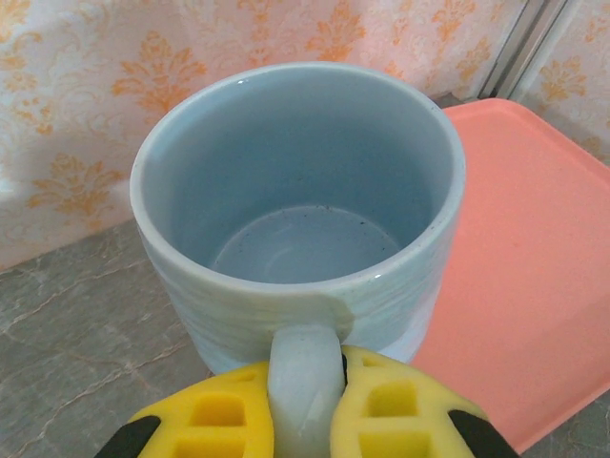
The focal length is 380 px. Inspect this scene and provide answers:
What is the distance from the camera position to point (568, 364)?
0.793ft

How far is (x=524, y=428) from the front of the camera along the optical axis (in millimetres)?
214

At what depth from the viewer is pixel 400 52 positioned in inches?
13.76

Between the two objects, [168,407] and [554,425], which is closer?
[168,407]

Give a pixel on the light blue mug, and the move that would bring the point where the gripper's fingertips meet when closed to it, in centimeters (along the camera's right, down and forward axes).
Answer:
(300, 210), offset (-0.1, -4.3, 6.9)

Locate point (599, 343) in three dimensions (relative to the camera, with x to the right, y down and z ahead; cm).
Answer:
(20.4, 7.7, 25.4)

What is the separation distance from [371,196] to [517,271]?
0.20 meters

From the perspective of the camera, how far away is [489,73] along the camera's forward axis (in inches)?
18.65

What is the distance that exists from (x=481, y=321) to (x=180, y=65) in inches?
10.26

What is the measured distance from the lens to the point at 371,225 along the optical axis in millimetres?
155

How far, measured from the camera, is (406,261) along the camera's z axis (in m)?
0.08

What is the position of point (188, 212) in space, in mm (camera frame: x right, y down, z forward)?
(-39, -6, 129)

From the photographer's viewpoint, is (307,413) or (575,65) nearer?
(307,413)

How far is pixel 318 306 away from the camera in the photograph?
80 mm

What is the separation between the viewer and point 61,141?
22.5 cm

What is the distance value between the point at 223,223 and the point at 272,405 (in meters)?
0.09

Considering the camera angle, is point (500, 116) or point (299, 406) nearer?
point (299, 406)

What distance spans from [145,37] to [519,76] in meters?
0.44
